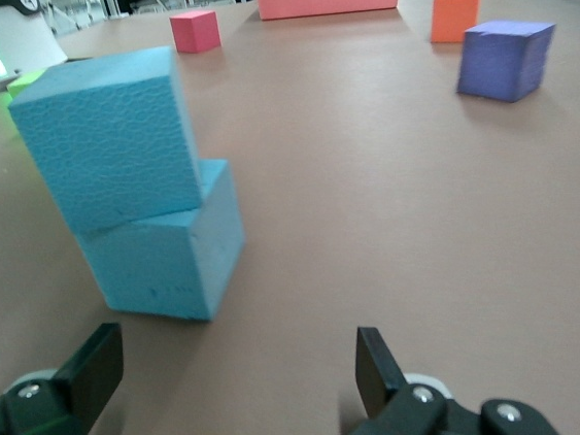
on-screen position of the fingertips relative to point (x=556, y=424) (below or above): above
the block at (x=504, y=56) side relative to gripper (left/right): right
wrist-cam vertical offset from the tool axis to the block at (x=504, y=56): 15.8 cm up
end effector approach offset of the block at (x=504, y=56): 21.7 cm
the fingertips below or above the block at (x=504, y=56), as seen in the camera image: below
